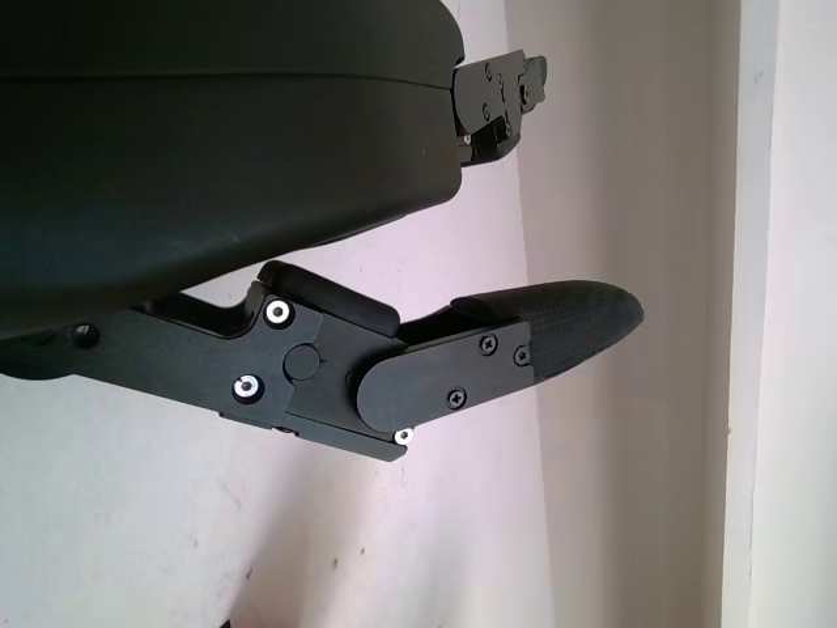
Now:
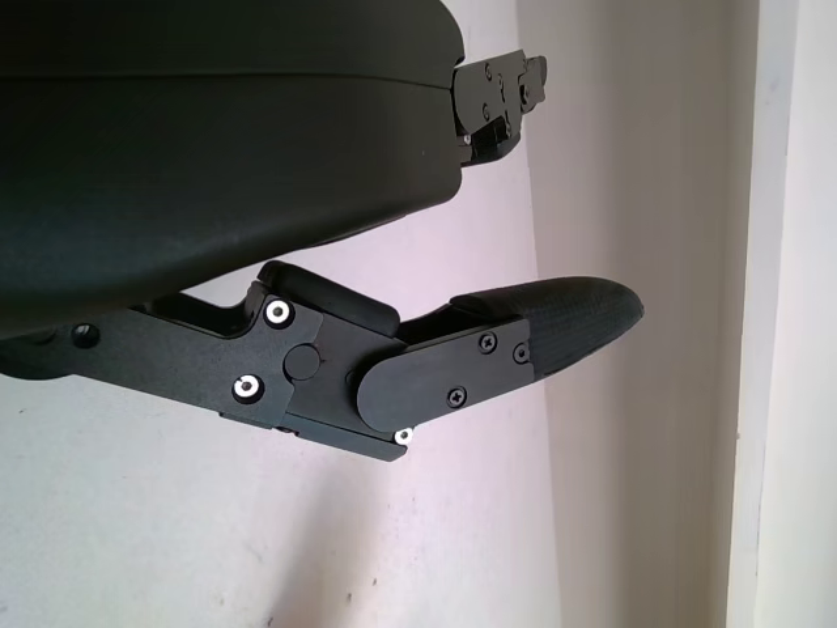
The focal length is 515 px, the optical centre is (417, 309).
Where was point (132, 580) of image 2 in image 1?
[98, 499]
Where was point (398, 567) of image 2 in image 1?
[386, 540]
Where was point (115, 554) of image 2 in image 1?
[79, 466]
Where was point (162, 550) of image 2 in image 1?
[133, 472]
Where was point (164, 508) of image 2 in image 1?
[136, 426]
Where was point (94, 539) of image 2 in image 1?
[56, 445]
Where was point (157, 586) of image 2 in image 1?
[125, 512]
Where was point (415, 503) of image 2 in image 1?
[404, 474]
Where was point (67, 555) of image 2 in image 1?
[24, 457]
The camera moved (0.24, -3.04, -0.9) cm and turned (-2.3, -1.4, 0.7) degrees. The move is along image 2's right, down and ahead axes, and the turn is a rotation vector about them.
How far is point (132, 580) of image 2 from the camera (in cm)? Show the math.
Match in image 1: (98, 499)
Lens distortion: small
With the camera's turn undone = (98, 499) rotated by (2.3, 1.4, -0.7) degrees = (122, 477)
Disparity in y = 477 - 580 = -103 px
Pixels from centre = 477 - 309 = 168 px
Depth = (focal length · move down - pixels from centre · move ahead) / disparity = (515 · (-3.04) - 168 · (-0.9)) / (-103) = (-1565.6 - (-151.2)) / (-103) = -1414.4 / (-103) = 13.7 cm
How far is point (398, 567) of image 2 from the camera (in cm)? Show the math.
Match in image 1: (386, 540)
Lens distortion: small
With the camera's turn undone = (386, 540) rotated by (2.3, 1.4, -0.7) degrees = (402, 516)
Disparity in y = 516 - 567 = -51 px
Pixels from centre = 516 - 309 = 207 px
Depth = (focal length · move down - pixels from centre · move ahead) / disparity = (515 · (-3.04) - 207 · (-0.9)) / (-51) = (-1565.6 - (-186.3)) / (-51) = -1379.3 / (-51) = 27.0 cm
